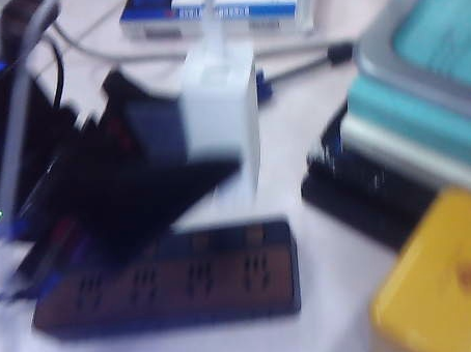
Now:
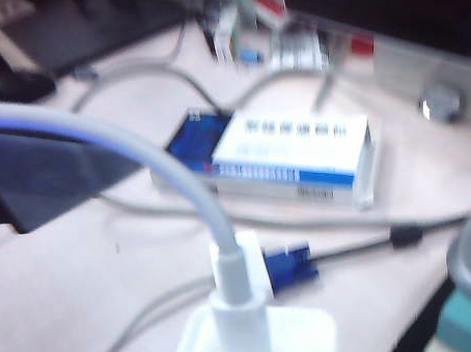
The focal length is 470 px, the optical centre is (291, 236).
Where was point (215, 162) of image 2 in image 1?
[174, 6]
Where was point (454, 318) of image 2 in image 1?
[356, 93]
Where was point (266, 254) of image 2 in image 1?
hidden
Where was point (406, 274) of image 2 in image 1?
[341, 85]
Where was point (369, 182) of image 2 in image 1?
[309, 9]
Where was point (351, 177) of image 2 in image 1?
[293, 6]
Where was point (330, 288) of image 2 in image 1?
[283, 105]
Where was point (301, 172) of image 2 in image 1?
[250, 7]
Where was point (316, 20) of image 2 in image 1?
out of view
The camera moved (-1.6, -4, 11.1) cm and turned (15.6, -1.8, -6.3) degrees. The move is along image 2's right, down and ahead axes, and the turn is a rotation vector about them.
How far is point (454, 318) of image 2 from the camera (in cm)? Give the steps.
In image 1: (356, 93)
Lens distortion: small
Corrected for the turn = (356, 93) rotated by (-15.6, 1.8, 6.3) degrees = (376, 233)
Disparity in y = 233 − 318 = -85 px
Pixels from centre = 233 − 236 = -3 px
Depth = (focal length × move down − pixels from centre × move ahead) / disparity = (470 × (-4) − (-3) × 11.1) / (-85) = (-1880 − (-33.3)) / (-85) = -1846.7 / (-85) = 21.7 cm
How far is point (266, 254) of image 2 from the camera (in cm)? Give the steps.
In image 1: hidden, so can't triangulate
Depth ≈ 37.9 cm
